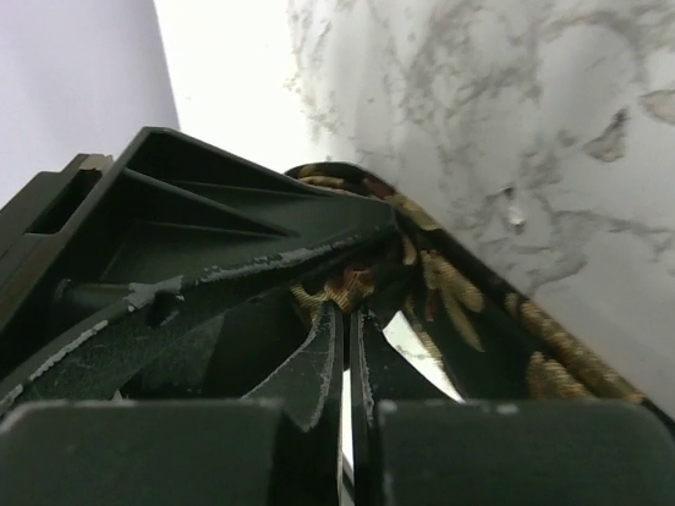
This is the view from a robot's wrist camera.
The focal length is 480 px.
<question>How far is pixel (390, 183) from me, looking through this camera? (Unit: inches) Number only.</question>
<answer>6.4</answer>
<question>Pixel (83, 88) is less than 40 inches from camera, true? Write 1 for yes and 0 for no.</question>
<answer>1</answer>
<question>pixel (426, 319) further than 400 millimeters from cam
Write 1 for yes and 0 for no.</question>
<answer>0</answer>
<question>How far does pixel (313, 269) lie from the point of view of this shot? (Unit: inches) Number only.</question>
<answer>5.3</answer>
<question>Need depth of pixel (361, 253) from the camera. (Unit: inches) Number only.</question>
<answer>5.7</answer>
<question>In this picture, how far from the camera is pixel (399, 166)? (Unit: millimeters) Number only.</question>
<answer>155</answer>
